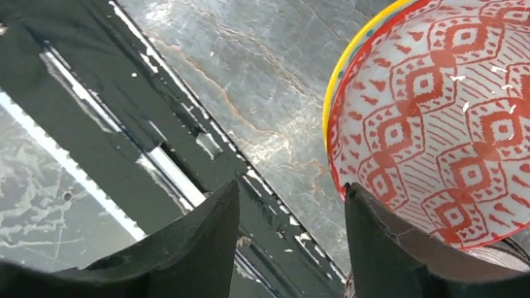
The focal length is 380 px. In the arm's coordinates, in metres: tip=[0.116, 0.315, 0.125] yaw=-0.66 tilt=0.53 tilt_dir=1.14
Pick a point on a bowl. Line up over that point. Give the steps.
Bowl: pixel (467, 116)
Going straight down, the gripper lands at: (314, 115)
Offset right in the image ≈ 0.086 m
Offset up in the image ≈ 0.013 m
Image right, in the arm's axes = (cos(yaw), sin(yaw)) = (cos(-0.66), sin(-0.66)) = (0.790, -0.613)
Image up, in the arm's axes = (-sin(yaw), cos(yaw)) = (0.613, 0.790)
Move = offset right × image right + offset up × image up = 0.086 × (0.790, -0.613) + 0.013 × (0.613, 0.790) = (0.076, -0.042) m
New position = tip + move = (0.116, 0.315) + (0.076, -0.042) = (0.192, 0.273) m
Distance to move = √(0.076² + (-0.042)²) = 0.087 m
Already lined up (within 0.02 m)? 0.087 ≥ 0.02, so no
